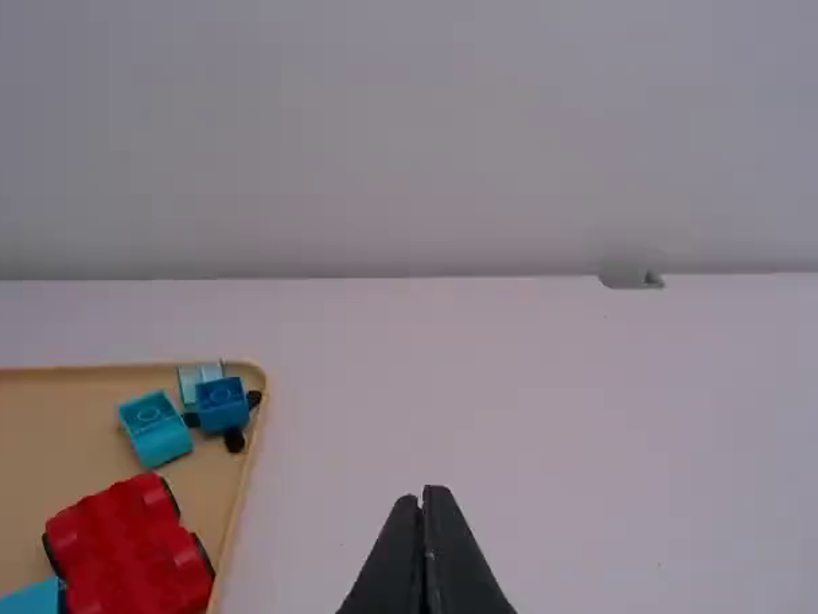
Input: I'm aiming for the block seen at column 155, row 427: left or right from here?
Output: left
Input: I'm aiming for the tray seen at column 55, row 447: left or right from here?
Output: left
Input: I'm aiming for the red car: left or right from here?
Output: left
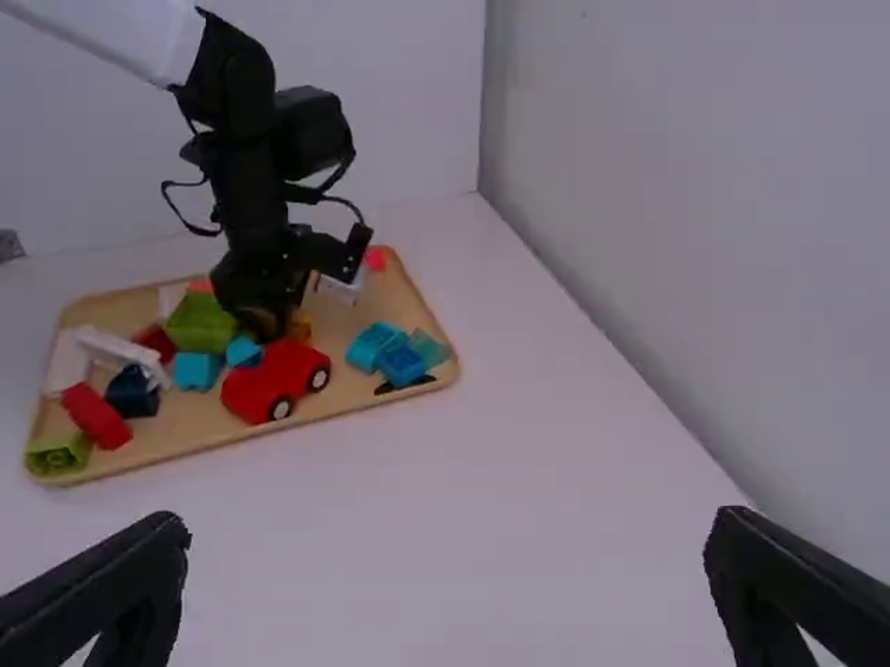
Input: I'm aiming for the red car: left or right from here?
Output: left
Input: I'm aiming for the wooden tray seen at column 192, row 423: left or right from here?
Output: left
